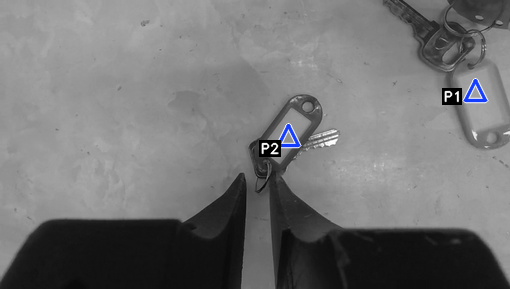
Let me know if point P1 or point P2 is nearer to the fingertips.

Point P2

